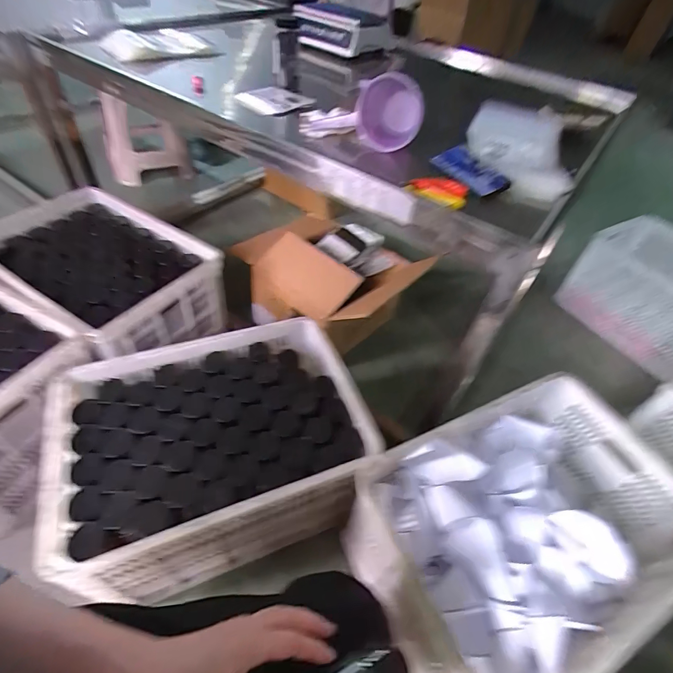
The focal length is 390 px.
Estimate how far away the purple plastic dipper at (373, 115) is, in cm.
84.8
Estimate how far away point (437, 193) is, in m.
0.70
